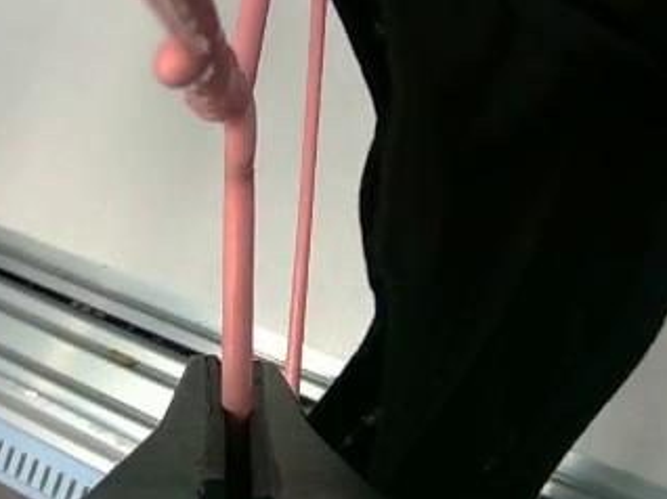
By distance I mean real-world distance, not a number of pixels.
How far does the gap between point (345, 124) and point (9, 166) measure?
25.3cm

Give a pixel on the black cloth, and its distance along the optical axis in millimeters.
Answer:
[577, 63], 401 millimeters

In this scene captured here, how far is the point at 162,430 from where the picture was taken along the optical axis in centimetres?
10.0

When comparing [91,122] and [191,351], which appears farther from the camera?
[91,122]

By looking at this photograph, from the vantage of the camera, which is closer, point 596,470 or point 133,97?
point 596,470

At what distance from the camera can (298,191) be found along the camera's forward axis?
515mm

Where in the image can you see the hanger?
(240,231)

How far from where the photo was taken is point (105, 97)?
0.562m

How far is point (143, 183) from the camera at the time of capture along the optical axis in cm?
54.7

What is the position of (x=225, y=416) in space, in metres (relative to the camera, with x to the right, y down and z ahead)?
(-0.015, 0.022, 0.108)

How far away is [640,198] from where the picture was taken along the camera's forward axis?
410mm

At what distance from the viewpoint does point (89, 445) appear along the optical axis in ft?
1.761

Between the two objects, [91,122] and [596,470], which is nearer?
[596,470]

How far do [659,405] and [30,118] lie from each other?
448mm

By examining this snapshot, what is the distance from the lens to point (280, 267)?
513mm

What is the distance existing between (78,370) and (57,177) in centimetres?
13.7

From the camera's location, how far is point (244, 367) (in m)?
0.125

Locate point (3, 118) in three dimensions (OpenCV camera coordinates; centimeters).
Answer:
(-24.4, -9.7, 58.6)

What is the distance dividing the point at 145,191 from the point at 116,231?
0.034 metres
